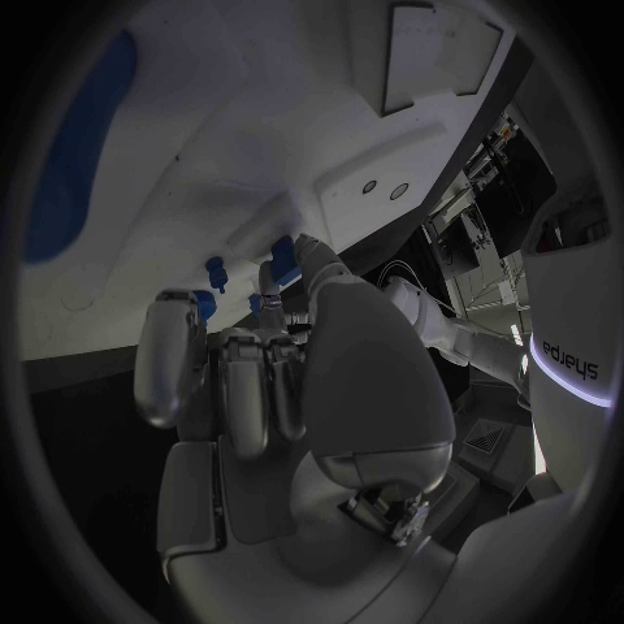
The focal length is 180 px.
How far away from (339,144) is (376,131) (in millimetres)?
26

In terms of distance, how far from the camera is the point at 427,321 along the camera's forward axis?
14.87 inches

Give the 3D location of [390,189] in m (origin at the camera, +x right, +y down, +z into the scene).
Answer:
(0.075, -0.089, 0.135)

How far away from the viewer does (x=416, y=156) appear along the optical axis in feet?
0.341

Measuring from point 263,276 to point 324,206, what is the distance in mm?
68

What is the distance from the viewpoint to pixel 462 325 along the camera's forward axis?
0.416 metres

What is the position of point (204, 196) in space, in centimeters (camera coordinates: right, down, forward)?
(-5.1, -4.5, 7.0)

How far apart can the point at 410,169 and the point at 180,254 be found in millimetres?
185

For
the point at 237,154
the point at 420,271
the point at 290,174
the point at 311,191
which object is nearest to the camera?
the point at 237,154

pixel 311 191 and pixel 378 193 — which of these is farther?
pixel 378 193

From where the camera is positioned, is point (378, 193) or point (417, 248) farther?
point (417, 248)

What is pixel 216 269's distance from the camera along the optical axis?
117 millimetres

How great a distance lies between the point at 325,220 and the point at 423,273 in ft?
4.988

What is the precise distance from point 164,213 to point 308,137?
0.076m

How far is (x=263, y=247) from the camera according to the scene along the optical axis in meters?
0.128

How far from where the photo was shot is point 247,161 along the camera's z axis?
0.221 ft

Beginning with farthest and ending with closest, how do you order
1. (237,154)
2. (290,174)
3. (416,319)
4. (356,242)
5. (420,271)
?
(420,271) > (416,319) > (356,242) > (290,174) > (237,154)

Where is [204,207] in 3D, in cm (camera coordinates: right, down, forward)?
(-5.4, -4.3, 7.5)

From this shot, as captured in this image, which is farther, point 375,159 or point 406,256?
point 406,256

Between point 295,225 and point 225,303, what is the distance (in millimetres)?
127

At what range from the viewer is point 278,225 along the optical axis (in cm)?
11.5

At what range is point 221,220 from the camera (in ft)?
0.296

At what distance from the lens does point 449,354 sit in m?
0.442
